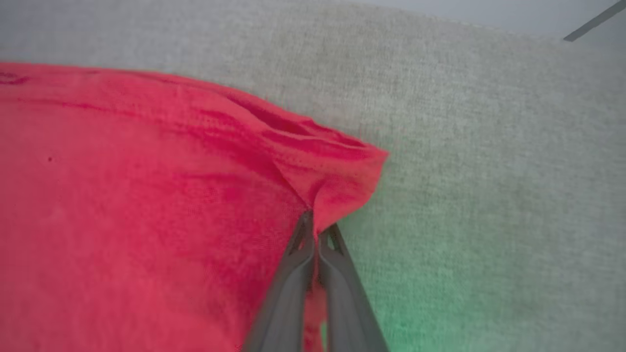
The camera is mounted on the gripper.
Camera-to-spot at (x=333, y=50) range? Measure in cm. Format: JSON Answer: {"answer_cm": 14.2}
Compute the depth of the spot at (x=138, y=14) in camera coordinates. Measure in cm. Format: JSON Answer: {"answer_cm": 14.6}
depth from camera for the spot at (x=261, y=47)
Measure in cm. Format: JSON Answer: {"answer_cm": 14.2}
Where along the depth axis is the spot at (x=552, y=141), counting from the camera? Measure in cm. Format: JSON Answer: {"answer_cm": 13.2}
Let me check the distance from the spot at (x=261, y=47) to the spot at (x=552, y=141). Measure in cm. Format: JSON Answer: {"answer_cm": 17.8}
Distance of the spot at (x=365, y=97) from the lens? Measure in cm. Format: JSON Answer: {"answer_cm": 13.6}
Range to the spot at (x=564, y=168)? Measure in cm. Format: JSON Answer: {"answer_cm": 12.9}
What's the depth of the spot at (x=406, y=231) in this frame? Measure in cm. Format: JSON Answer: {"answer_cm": 12.2}
